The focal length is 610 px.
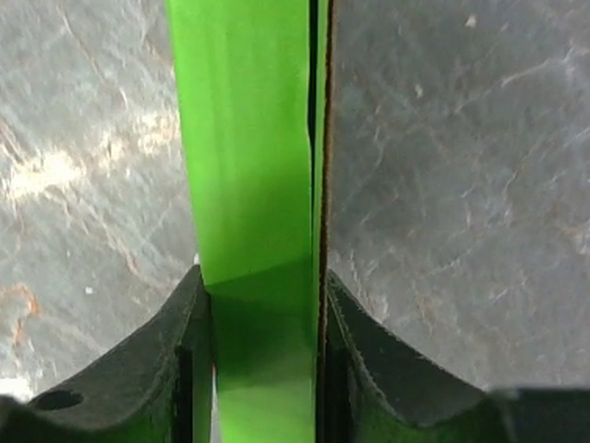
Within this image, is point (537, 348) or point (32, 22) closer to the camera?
point (32, 22)

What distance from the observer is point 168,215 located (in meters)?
0.214

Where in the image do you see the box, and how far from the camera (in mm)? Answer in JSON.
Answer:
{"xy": [243, 141], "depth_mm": 101}

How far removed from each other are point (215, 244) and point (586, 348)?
0.630ft

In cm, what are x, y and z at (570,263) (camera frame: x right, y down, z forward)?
(10.2, 1.6, 22.9)

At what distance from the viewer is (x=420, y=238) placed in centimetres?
22.2

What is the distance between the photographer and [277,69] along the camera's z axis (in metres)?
0.094

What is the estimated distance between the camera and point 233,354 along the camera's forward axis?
5.01 inches

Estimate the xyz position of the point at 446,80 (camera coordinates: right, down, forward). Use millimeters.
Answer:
(49, -45, 198)

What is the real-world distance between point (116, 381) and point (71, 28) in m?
0.140

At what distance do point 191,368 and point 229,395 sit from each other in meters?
0.043

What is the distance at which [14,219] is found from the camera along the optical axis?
0.212 metres

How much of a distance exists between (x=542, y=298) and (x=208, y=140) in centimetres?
17.7

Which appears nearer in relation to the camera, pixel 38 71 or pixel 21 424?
pixel 21 424

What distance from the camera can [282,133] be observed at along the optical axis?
100 millimetres

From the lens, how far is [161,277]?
0.738 ft

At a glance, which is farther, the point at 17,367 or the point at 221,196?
the point at 17,367

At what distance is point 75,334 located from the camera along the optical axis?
0.768ft
